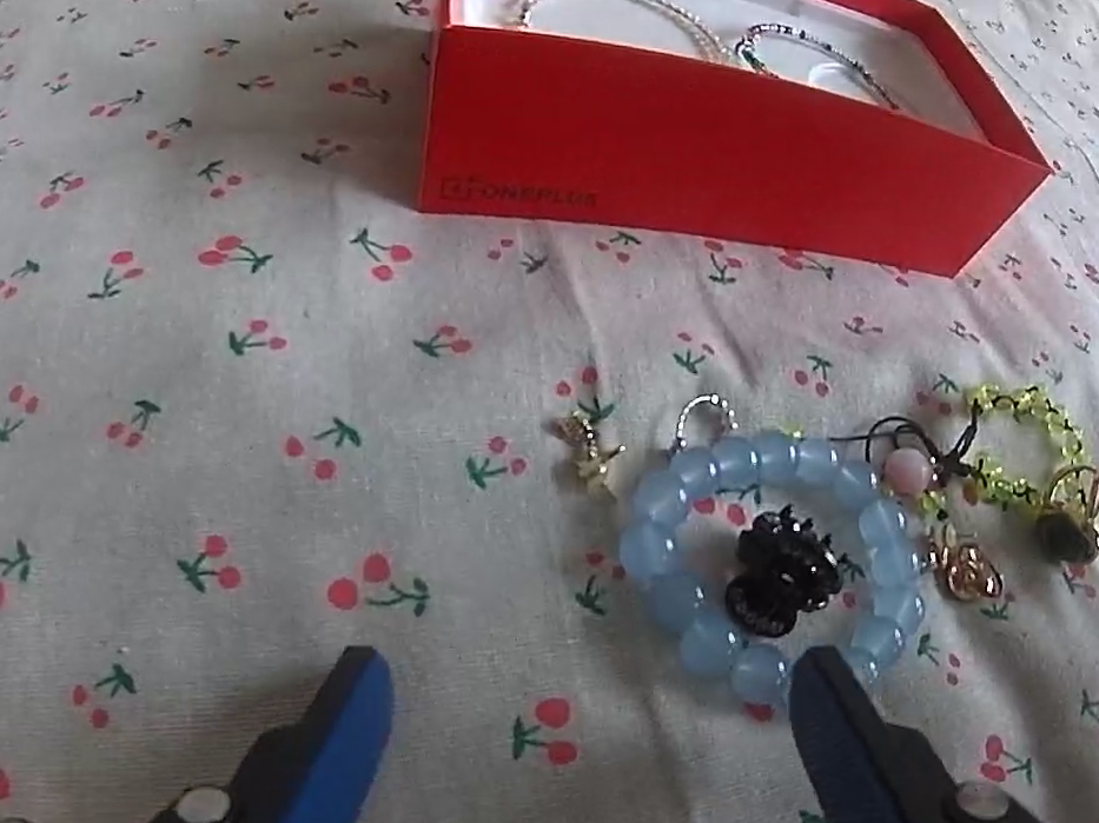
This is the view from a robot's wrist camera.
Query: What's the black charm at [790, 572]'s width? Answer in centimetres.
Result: Maybe 2.4 centimetres.
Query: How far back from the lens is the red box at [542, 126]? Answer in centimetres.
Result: Roughly 15.4 centimetres from the viewpoint.
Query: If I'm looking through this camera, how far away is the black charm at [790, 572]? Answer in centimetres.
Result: Roughly 14.2 centimetres from the viewpoint.
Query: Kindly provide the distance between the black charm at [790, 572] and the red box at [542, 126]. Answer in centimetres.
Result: Just about 11.3 centimetres.
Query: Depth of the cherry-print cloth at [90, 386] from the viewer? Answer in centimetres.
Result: I'd estimate 12.7 centimetres.
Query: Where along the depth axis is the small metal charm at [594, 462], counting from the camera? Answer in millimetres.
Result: Close to 150 millimetres.
